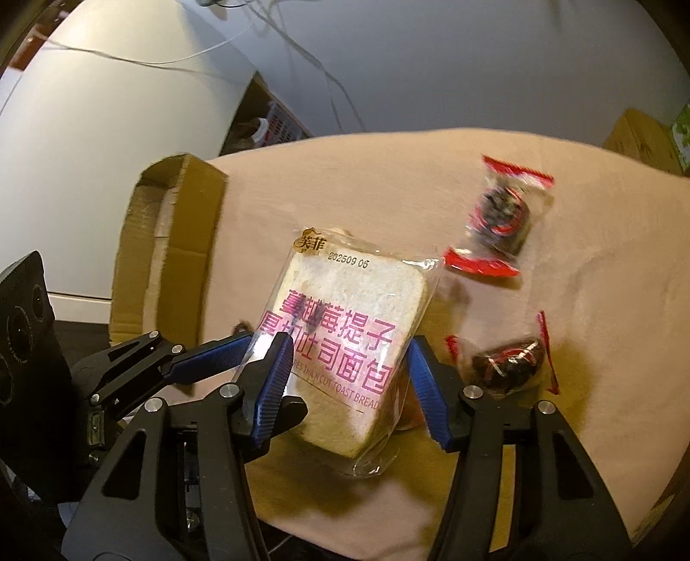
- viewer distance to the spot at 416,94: 55.4 centimeters
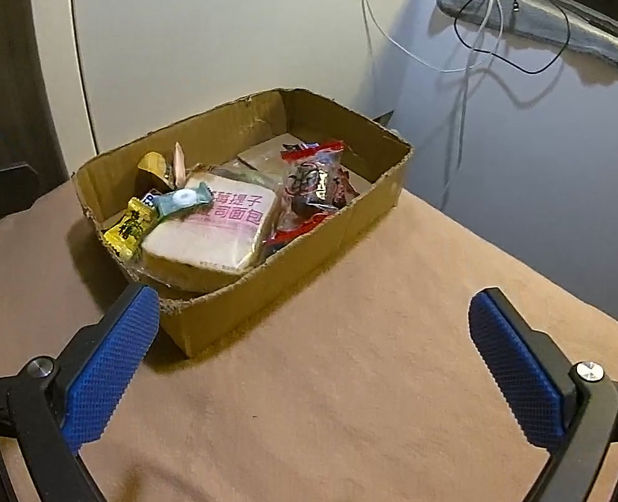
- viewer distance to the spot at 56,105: 27.7 centimeters
